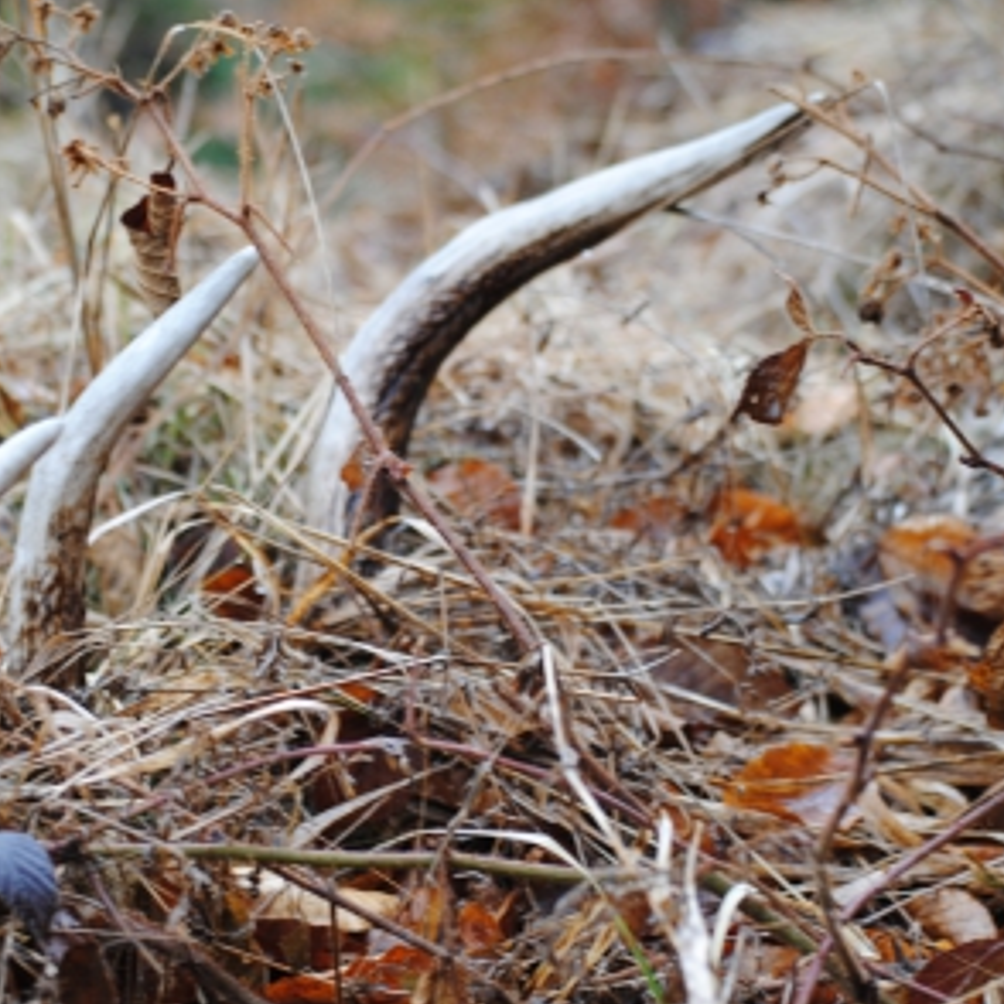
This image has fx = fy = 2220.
### Please compute the straight-line distance between the dried plant stem @ (350, 394) and the shed deer antler @ (490, 281).
Roughly 0.128 meters.

### Camera distance of the shed deer antler @ (490, 281)?
I'd say 0.808 meters.

